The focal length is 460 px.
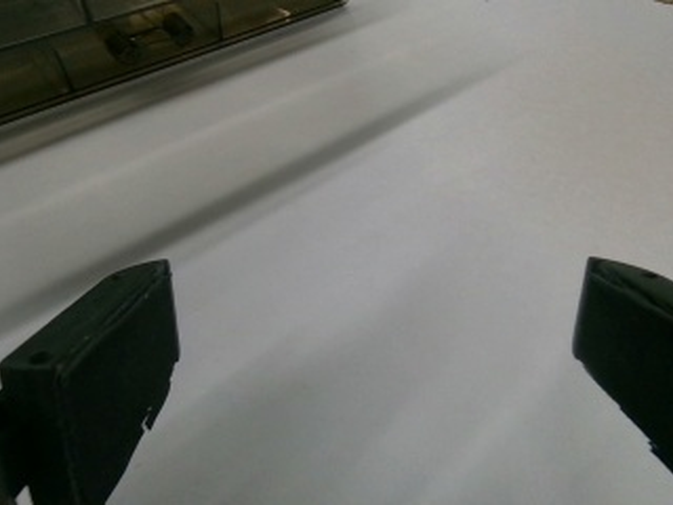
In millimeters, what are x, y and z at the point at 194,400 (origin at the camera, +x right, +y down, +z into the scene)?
(-40, 42, 128)

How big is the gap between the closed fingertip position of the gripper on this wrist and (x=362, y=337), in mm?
36

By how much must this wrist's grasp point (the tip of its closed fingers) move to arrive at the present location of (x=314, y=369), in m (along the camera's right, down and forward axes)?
(-0.014, 0.027, 0.023)

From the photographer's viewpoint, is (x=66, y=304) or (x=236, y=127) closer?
(x=66, y=304)

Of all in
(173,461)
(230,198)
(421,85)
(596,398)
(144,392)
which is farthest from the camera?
(421,85)

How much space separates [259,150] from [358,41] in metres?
0.096

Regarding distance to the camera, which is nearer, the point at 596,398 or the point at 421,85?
the point at 596,398

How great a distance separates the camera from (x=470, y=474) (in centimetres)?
12.4

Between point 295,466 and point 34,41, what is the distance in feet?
0.575

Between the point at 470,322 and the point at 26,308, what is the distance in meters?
0.140

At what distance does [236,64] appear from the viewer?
8.57 inches

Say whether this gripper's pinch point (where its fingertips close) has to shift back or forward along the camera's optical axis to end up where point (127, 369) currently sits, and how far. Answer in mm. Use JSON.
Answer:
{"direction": "back", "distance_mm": 40}

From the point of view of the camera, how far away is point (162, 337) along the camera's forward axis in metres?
0.087

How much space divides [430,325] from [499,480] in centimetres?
4.8

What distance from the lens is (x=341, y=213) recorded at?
171mm

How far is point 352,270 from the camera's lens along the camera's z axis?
15.8 cm

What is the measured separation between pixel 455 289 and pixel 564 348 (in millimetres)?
39

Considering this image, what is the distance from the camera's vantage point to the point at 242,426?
0.125 meters

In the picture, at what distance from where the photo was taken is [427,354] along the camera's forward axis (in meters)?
0.143

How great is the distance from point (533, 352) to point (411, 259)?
0.162ft

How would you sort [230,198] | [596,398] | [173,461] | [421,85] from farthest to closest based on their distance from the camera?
1. [421,85]
2. [230,198]
3. [596,398]
4. [173,461]

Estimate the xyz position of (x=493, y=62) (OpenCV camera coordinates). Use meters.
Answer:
(0.081, -0.099, 0.238)

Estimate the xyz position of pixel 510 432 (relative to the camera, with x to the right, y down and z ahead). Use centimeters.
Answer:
(5.0, 5.2, 13.2)

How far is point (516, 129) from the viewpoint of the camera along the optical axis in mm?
209

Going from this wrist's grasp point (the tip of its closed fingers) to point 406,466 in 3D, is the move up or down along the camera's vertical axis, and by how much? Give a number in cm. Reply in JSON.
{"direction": "down", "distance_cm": 5.0}

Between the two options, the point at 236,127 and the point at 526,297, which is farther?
the point at 236,127

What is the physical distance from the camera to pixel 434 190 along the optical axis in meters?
0.183
